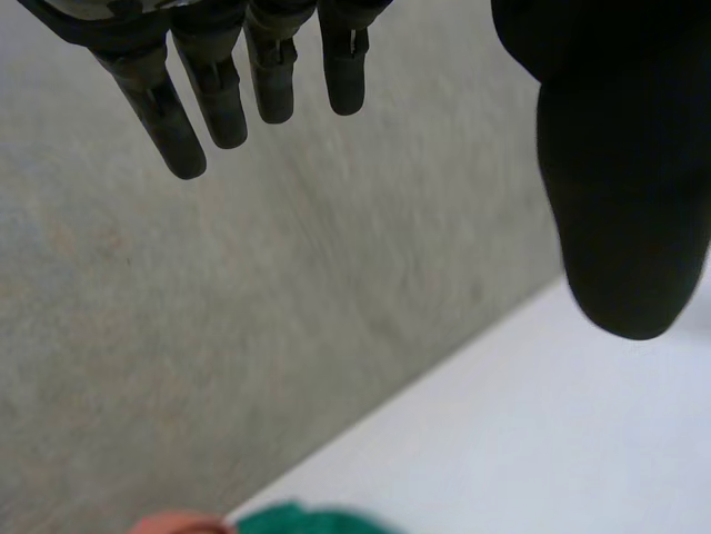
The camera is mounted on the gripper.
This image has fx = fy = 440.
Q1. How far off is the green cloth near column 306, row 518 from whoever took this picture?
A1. It's roughly 38.8 cm from the lens.

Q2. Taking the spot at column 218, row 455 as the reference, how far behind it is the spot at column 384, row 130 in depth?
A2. That's about 9.5 cm.

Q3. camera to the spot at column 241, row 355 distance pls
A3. It's about 62.8 cm away.

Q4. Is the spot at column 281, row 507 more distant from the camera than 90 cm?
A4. no

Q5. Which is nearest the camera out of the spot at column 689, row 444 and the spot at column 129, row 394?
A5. The closer one is the spot at column 689, row 444.

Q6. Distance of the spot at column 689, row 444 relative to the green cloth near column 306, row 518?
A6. About 30.9 cm.

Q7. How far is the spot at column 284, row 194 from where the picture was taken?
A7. Somewhere near 65.3 cm.

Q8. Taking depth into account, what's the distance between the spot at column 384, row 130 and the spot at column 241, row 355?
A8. I get 41.7 cm.

